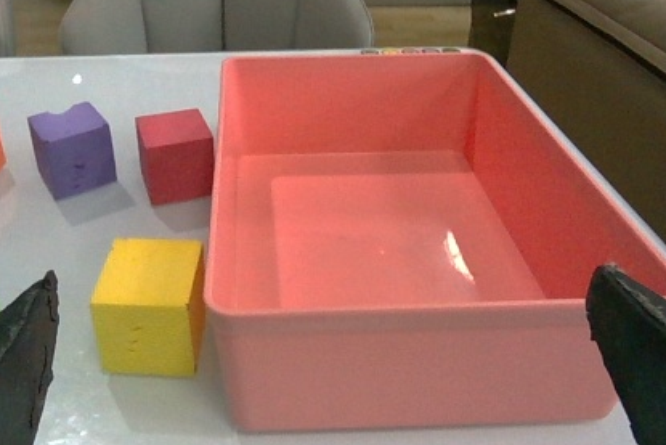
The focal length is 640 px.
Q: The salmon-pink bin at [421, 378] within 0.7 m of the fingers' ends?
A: yep
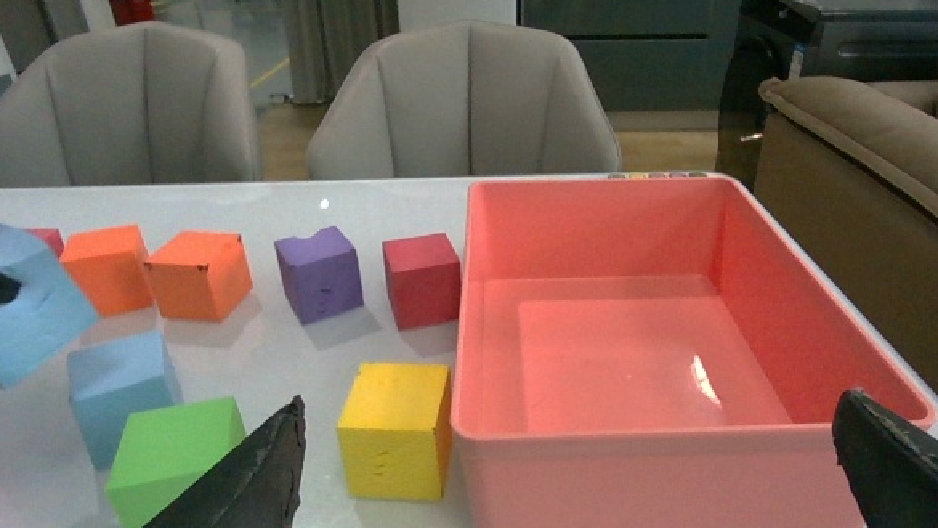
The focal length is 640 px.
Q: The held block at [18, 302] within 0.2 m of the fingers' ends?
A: nope
